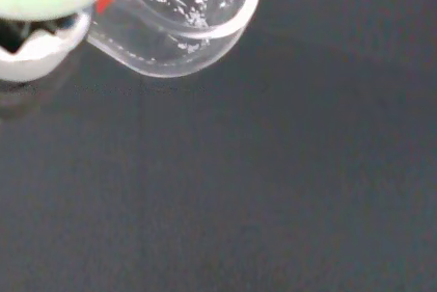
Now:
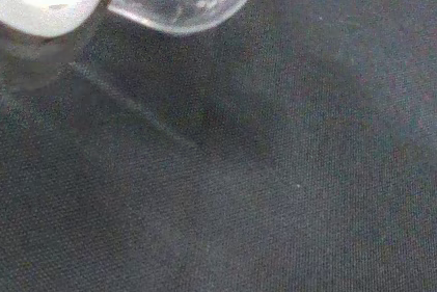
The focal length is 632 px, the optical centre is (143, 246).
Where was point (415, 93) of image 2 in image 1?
[231, 212]
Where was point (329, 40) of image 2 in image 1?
[192, 195]
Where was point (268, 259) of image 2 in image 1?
[179, 286]
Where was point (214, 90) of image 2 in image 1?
[149, 226]
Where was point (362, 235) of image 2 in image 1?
[214, 273]
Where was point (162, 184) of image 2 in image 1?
[136, 265]
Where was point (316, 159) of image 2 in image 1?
[193, 246]
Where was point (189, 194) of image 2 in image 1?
[146, 267]
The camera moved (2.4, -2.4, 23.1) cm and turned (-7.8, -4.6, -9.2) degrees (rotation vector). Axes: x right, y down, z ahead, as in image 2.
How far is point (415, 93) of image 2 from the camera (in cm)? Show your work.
Same point in image 1: (231, 212)
Lens distortion: small
Without the rotation = (231, 212) rotated by (7.8, 4.6, 9.2) degrees = (297, 143)
Shift in x = 297 - 415 = -118 px
Pixels from centre = 297 - 143 = 154 px
Depth = (focal length * move right - pixels from centre * move ahead) / shift = (632 * 2.4 - 154 * 23.1) / (-118) = (1516.8 - 3557.4) / (-118) = -2040.6 / (-118) = 17.3 cm
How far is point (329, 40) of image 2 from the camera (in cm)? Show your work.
Same point in image 1: (192, 195)
Lens distortion: small
Without the rotation = (192, 195) rotated by (7.8, 4.6, 9.2) degrees = (260, 119)
Shift in y = 119 - 40 = 79 px
Pixels from centre = 119 - 246 = -127 px
Depth = (focal length * move down - pixels from centre * move ahead) / shift = (632 * (-2.4) - (-127) * 23.1) / 79 = (-1516.8 - (-2933.7)) / 79 = 1416.9 / 79 = 17.9 cm
